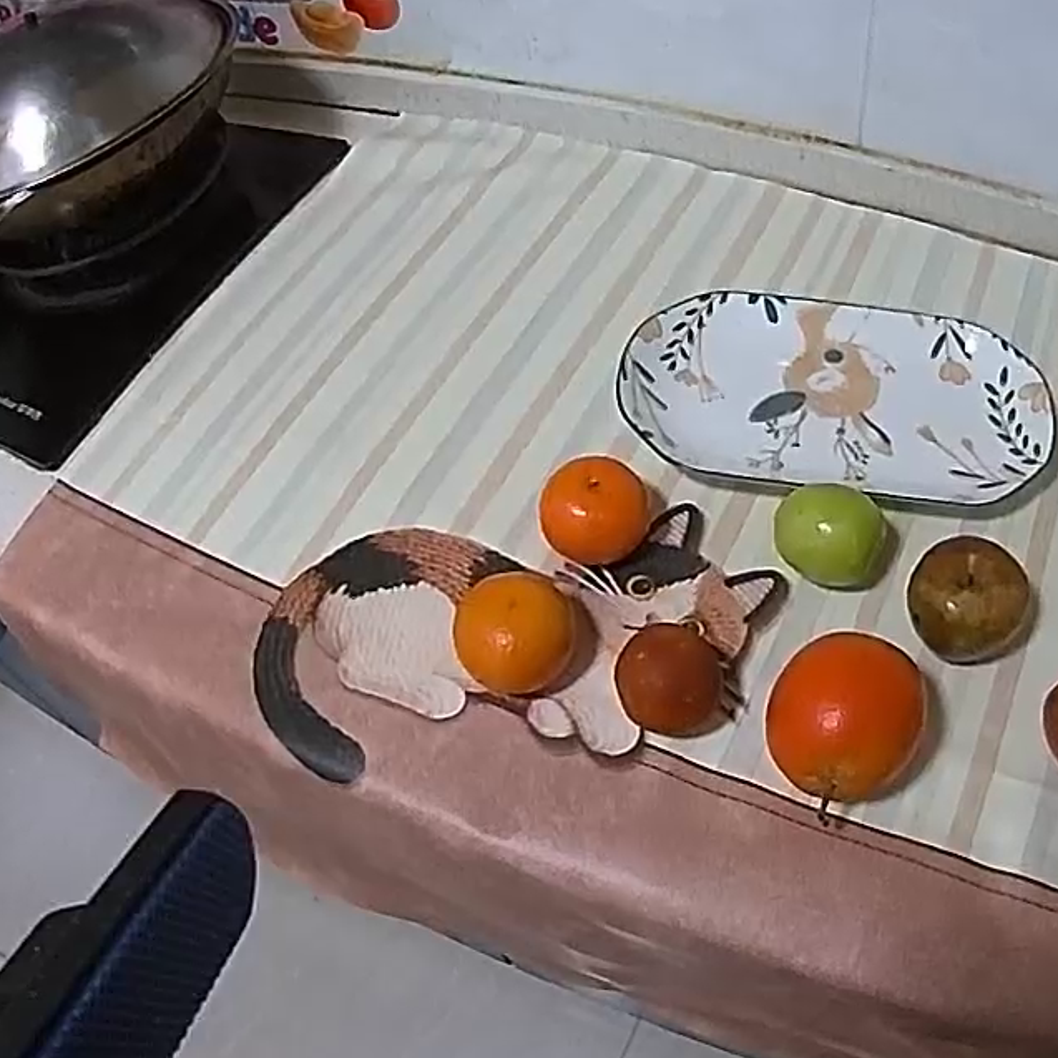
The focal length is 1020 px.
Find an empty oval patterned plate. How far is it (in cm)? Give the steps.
Location: (1009, 462)
Edges: (616, 372), (1055, 427)
Size in pixels = √((1055 - 616)² + (427 - 372)²) = 442 px
True size ≈ 27.8 cm
Depth = focal length · true size / size in pixels = 1020 · 27.8 / 442 = 64.2 cm
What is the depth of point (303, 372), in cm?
67.7
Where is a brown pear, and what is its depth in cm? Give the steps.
Location: (967, 598)
Edges: (941, 542), (999, 658)
Size in pixels = √((999 - 941)² + (658 - 542)²) = 130 px
True size ≈ 6.9 cm
Depth = focal length · true size / size in pixels = 1020 · 6.9 / 130 = 54.1 cm
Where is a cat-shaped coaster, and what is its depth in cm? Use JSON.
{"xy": [392, 612], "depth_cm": 56.1}
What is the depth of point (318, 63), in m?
0.86
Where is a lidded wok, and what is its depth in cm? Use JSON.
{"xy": [58, 120], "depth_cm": 61.2}
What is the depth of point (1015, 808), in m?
0.48
